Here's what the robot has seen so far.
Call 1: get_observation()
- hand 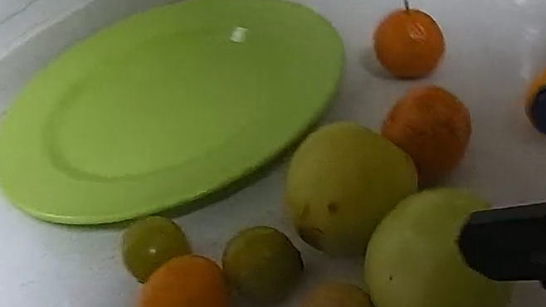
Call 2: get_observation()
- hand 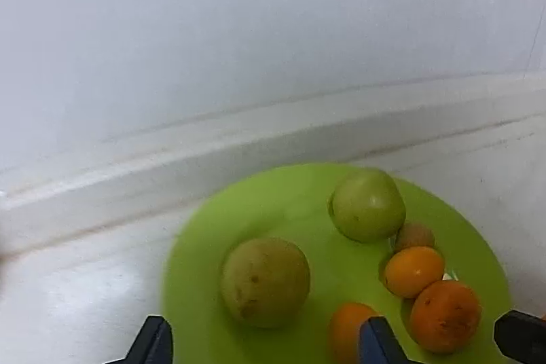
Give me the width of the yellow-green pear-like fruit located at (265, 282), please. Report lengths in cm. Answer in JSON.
{"answer_cm": 4.9}
